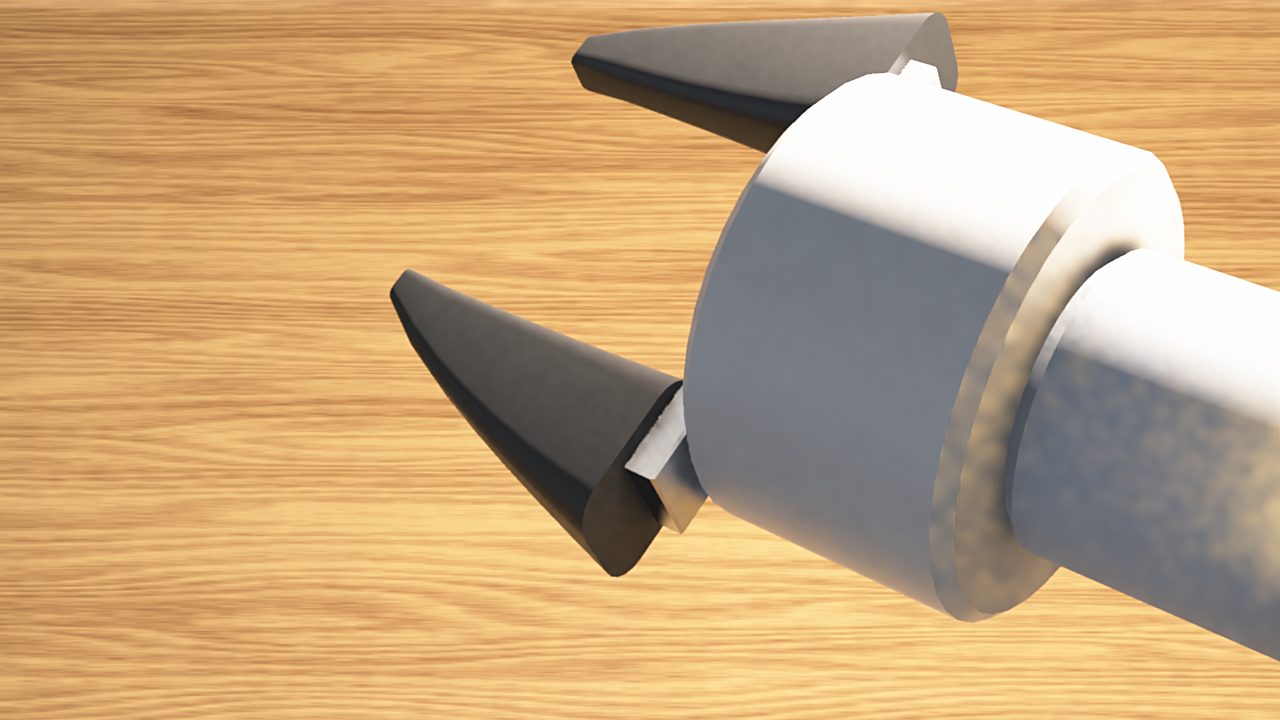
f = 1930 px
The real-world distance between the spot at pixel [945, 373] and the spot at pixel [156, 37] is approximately 0.72 meters.
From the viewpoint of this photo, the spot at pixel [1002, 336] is 0.27 meters away.
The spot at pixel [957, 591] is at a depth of 0.29 meters.
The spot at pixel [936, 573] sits 0.29 meters from the camera.
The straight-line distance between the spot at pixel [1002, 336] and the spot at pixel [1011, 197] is 0.02 meters.
